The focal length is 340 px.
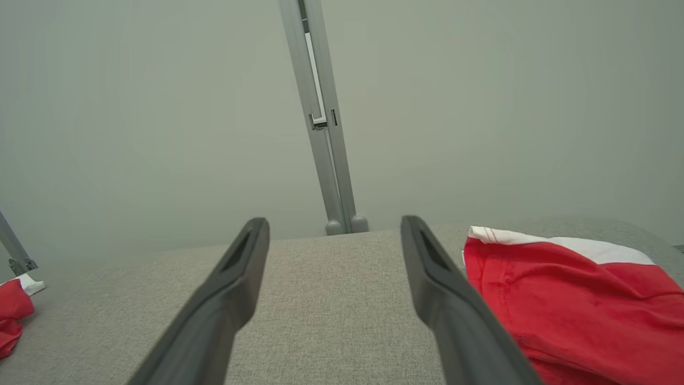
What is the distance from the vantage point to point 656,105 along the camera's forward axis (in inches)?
23.44

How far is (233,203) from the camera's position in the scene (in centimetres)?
76.4

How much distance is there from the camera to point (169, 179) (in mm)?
744

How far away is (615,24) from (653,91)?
144 millimetres

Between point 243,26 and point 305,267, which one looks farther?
point 243,26

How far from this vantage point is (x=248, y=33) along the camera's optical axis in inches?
24.32

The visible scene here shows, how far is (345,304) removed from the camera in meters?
0.334

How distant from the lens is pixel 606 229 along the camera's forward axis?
0.407m

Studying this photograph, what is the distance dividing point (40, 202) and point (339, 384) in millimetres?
930

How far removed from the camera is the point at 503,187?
0.695 m

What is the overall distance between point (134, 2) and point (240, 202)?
1.457 feet

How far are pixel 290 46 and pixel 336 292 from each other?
0.478 metres

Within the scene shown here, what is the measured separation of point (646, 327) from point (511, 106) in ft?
1.541

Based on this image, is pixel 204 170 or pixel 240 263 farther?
pixel 204 170

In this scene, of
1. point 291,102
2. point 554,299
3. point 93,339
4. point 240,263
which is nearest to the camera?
point 240,263

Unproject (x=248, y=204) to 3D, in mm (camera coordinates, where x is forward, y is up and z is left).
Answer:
(764, -29, 218)

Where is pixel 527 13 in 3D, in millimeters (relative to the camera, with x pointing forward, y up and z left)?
(547, 288, -298)

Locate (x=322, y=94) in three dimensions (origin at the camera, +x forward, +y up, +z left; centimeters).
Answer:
(66.0, 19.3, 3.8)

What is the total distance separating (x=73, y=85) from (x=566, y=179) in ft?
3.365

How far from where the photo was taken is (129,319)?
0.360 meters

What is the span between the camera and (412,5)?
1.860 feet

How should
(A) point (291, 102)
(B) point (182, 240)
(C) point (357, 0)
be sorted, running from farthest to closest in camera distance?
1. (B) point (182, 240)
2. (A) point (291, 102)
3. (C) point (357, 0)

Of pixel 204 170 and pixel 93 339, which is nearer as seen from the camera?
pixel 93 339
